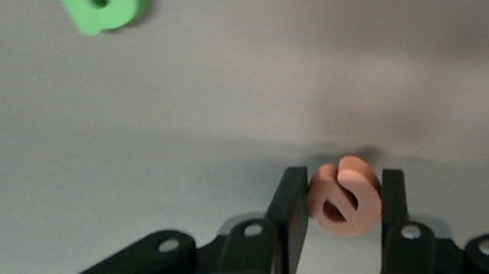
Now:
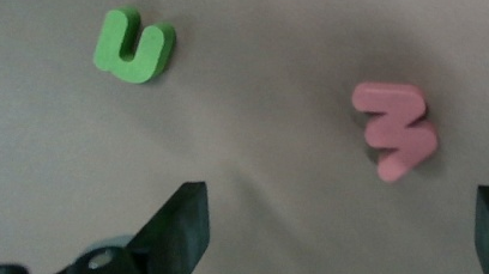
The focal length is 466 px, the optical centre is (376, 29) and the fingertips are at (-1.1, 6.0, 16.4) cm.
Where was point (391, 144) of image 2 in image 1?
out of view
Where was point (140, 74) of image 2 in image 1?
[129, 5]
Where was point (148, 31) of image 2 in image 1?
out of view
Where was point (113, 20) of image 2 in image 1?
out of view
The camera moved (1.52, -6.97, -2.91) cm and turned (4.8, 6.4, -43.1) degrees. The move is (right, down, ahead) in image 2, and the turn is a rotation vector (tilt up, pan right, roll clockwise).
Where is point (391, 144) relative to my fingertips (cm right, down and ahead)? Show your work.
Match in image 1: out of view, so can't triangulate
Depth by eye ~ 16.6 cm
Right of the camera = (x - centre x) * depth / focal length = (391 - 376) * 16.6 / 466 = 0.5 cm
Down from the camera = (y - centre y) * depth / focal length = (144 - 29) * 16.6 / 466 = 4.1 cm
Offset = (right, down, depth) - fingertips = (0.5, 4.1, 16.6) - (-1.1, 6.0, 16.4) = (1.6, -1.9, 0.2) cm
Between the fingers? maybe
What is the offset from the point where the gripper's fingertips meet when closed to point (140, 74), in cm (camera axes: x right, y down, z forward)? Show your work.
Match in image 1: (129, 5)
Lens distortion: small
Corrected for the turn = (129, 5) rotated by (-4.8, -6.4, 43.1) degrees = (143, -148)
Shift in y = -148 - 74 = -222 px
Pixels from centre = -148 - 29 = -177 px
Depth = (focal length * move down - pixels from centre * move ahead) / shift = (466 * (-6.97) - (-177) * (-2.91)) / (-222) = (-3248.02 - 515.07) / (-222) = -3763.09 / (-222) = 17.0 cm
Right of the camera = (x - centre x) * depth / focal length = (140 - 376) * 17.0 / 466 = -8.6 cm
Down from the camera = (y - centre y) * depth / focal length = (74 - 29) * 17.0 / 466 = 1.6 cm
Offset = (right, down, depth) - fingertips = (-8.6, 1.6, 17.0) - (-1.1, 6.0, 16.4) = (-7.5, -4.4, 0.6) cm
Between the fingers? no
